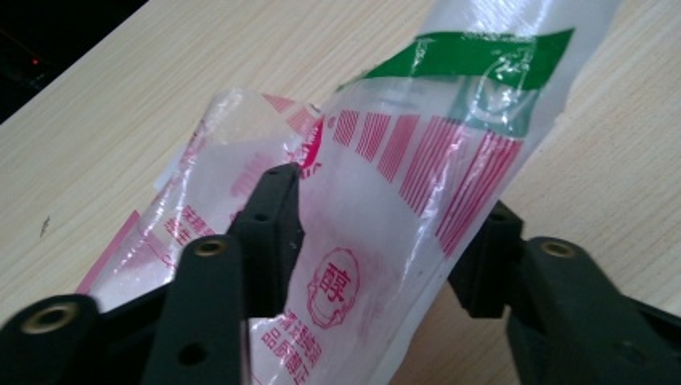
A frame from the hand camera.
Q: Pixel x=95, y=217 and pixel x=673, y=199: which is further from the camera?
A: pixel x=95, y=217
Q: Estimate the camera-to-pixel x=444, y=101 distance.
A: 72 mm
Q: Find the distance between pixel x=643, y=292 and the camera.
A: 100 mm
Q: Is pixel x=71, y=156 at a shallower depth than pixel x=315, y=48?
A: nope
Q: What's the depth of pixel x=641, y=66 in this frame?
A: 131 mm
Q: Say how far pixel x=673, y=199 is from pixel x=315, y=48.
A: 183 mm
